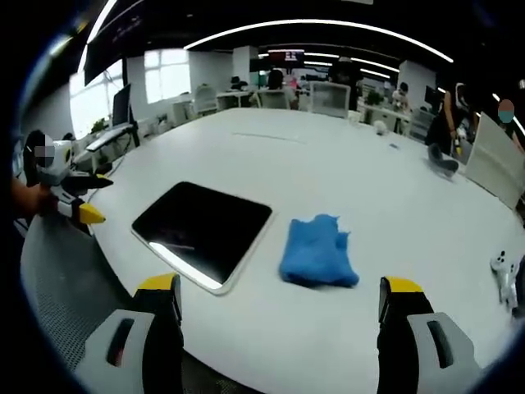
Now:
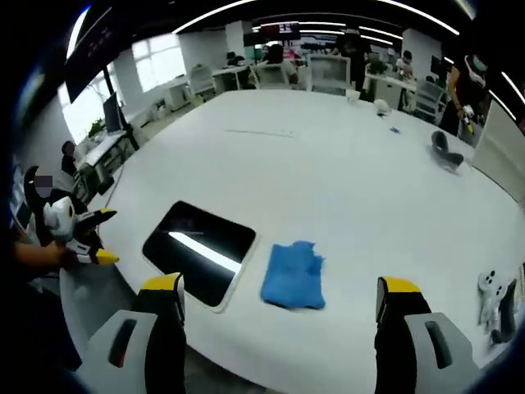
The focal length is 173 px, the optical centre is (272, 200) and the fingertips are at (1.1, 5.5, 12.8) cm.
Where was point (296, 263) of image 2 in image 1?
[320, 236]
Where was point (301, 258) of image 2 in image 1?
[326, 231]
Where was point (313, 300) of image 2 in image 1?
[344, 274]
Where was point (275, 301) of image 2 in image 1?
[298, 275]
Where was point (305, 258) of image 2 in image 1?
[330, 231]
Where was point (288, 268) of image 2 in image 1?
[311, 242]
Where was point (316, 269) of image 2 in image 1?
[342, 243]
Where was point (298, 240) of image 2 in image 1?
[320, 214]
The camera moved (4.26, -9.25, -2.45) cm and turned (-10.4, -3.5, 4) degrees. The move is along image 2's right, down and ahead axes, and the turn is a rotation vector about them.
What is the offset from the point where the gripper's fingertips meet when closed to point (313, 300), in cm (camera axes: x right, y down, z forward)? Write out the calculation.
Match in image 1: (344, 274)
Lens distortion: too large to triangulate
Depth by eye: about 20.4 cm
Right of the camera: about 5.7 cm
Down from the camera: about 13.7 cm
From the fingertips = (right, down, depth) - fingertips = (5.7, 13.7, 20.4) - (1.1, 5.5, 12.8) = (4.6, 8.2, 7.6) cm
Would closing now pinch that exact spot? no
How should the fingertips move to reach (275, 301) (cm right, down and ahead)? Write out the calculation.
Match in image 1: (298, 275)
Lens distortion: too large to triangulate
Depth by eye: about 21.4 cm
Right of the camera: about 0.4 cm
Down from the camera: about 14.2 cm
From the fingertips = (right, down, depth) - fingertips = (0.4, 14.2, 21.4) - (1.1, 5.5, 12.8) = (-0.7, 8.7, 8.6) cm
Would closing now pinch that exact spot? no
